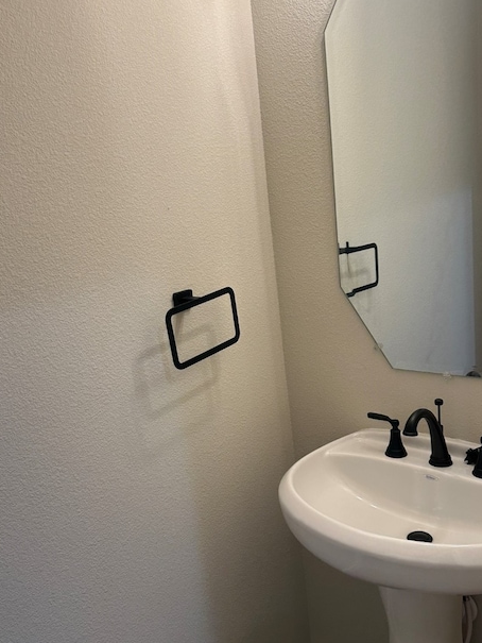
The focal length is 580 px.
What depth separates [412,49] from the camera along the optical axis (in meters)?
1.28

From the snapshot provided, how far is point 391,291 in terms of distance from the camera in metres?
1.38

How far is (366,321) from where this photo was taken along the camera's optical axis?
1410 millimetres

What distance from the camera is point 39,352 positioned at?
3.29 feet

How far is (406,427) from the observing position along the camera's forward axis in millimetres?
1248

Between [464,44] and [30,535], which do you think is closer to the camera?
[30,535]

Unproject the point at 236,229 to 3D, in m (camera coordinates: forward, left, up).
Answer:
(1.41, 0.01, 0.22)

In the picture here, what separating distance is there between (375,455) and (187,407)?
1.51ft

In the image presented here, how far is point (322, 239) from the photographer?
144cm

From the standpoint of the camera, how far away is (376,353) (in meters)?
1.42

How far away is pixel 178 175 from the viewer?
4.11ft

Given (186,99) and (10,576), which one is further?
(186,99)

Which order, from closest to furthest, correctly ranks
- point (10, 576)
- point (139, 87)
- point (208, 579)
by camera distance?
point (10, 576), point (139, 87), point (208, 579)

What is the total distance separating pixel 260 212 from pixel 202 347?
394mm

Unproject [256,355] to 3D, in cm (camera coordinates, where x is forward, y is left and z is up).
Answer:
(149, -4, -9)

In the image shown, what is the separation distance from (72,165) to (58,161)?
29 mm

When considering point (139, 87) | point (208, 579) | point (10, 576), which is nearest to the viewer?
point (10, 576)

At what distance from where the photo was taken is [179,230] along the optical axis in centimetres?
126

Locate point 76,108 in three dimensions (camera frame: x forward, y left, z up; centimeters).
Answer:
(105, 29, 38)

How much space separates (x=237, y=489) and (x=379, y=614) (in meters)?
0.56

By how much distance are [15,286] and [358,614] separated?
1.31 metres

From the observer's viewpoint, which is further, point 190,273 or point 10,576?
point 190,273

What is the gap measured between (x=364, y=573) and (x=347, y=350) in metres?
0.58
